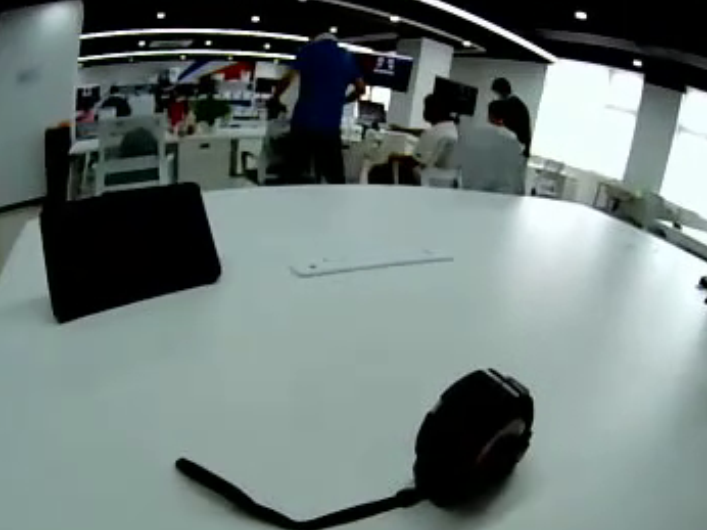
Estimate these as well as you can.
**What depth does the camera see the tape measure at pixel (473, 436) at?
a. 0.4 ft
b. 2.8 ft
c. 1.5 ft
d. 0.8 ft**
d. 0.8 ft

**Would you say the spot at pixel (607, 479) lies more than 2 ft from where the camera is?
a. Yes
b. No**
b. No

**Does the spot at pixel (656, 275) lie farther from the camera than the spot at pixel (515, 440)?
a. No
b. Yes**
b. Yes

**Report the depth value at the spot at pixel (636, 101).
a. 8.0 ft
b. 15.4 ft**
b. 15.4 ft

